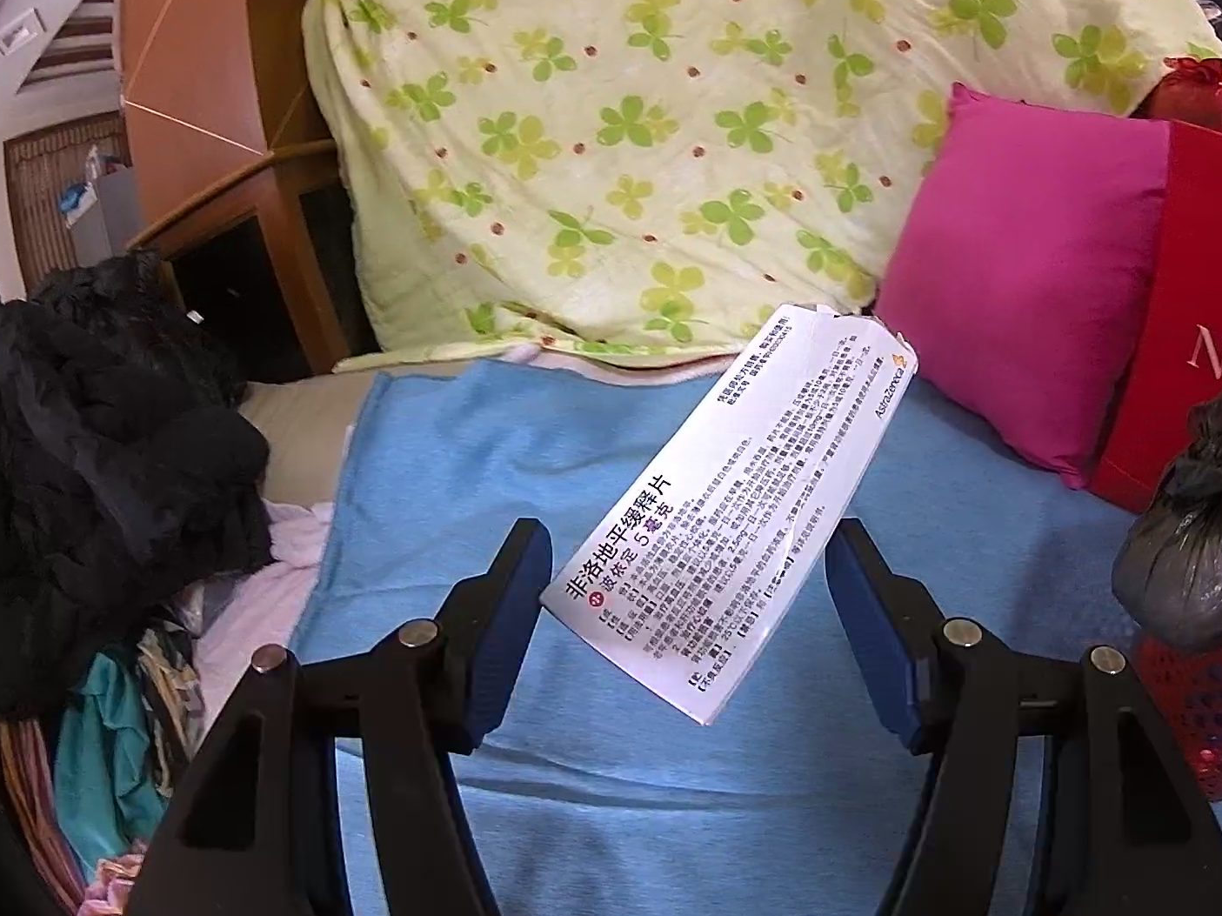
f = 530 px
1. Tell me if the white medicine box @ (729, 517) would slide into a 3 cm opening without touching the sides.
No.
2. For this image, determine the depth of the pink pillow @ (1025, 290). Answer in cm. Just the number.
40.1
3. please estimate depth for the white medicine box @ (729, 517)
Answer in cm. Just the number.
10.8
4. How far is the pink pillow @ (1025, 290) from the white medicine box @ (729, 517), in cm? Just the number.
43.3
